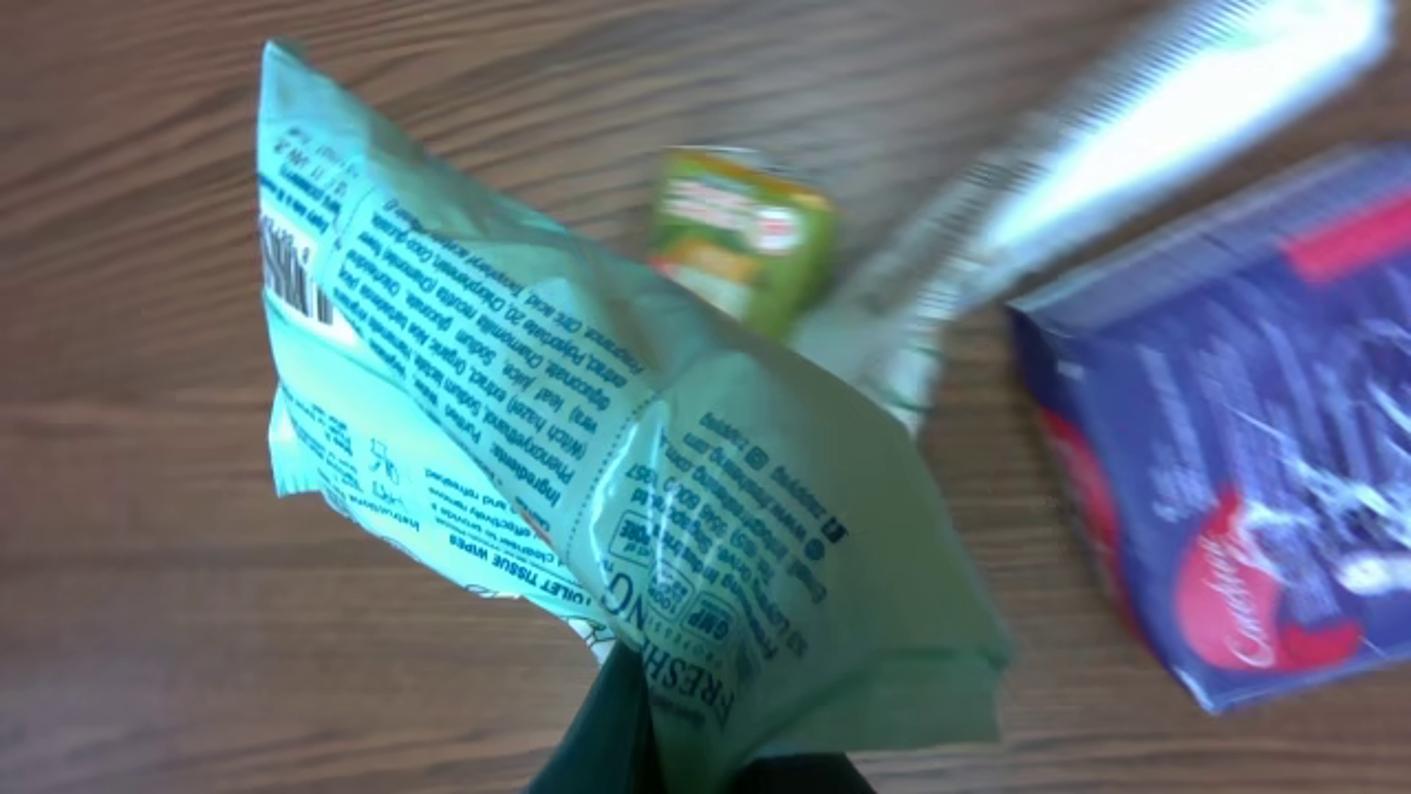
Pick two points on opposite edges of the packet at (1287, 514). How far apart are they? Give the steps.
Physical size ~ 13.9 cm
Edge pixels: (1203, 213), (1333, 678)
Apparent size = sqrt((1333 - 1203)**2 + (678 - 213)**2) = 483 px
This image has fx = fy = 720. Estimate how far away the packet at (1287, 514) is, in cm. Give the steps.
Distance = focal length * physical size / apparent size = 720 * 13.9 / 483 = 20.7 cm
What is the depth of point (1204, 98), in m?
0.23
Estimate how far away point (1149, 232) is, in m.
0.24
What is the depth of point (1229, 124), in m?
0.23
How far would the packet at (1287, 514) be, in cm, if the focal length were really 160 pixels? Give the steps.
Distance = focal length * physical size / apparent size = 160 * 13.9 / 483 = 4.6 cm
